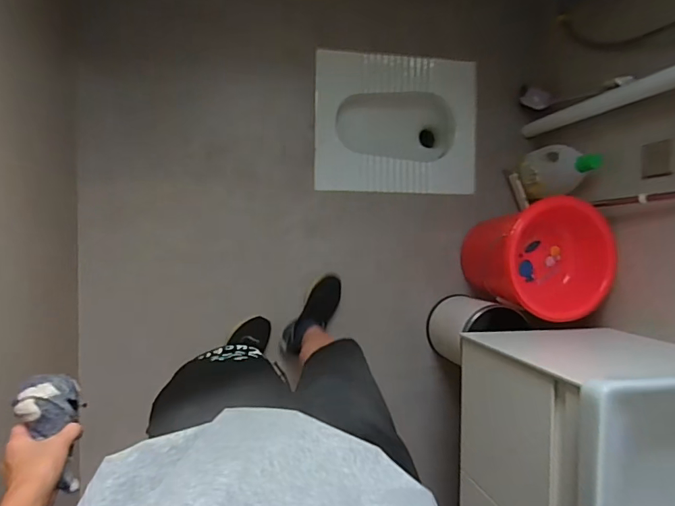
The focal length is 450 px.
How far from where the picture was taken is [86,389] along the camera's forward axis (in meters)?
1.249

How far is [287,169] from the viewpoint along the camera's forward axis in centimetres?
147.5

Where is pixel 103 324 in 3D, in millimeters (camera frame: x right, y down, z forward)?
(-687, 211, 1316)

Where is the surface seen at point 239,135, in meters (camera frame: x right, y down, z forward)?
(-0.316, -0.381, 1.462)

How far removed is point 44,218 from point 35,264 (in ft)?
0.402

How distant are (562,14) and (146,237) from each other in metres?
1.434

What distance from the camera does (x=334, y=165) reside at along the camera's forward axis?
4.931ft

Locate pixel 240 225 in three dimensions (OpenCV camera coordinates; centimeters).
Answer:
(-31.3, -9.1, 145.6)

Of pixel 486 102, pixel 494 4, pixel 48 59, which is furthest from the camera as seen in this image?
pixel 486 102

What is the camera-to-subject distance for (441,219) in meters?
1.571

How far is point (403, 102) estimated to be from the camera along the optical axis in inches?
63.80

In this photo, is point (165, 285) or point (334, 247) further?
point (334, 247)

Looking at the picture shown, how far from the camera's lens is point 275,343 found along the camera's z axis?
143.8cm

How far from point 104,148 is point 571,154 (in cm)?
142.0

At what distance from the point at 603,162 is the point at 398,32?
2.601 ft

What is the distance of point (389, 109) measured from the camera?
1.622m

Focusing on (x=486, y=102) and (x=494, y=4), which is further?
(x=486, y=102)

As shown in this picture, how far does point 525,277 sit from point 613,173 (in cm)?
38.4

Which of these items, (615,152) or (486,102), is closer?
(615,152)

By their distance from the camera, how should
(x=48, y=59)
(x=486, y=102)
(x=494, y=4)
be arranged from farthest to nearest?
(x=486, y=102) → (x=494, y=4) → (x=48, y=59)

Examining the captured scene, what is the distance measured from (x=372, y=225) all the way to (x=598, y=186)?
0.693 metres

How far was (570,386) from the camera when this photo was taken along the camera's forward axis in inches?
32.56

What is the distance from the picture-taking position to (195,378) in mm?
850
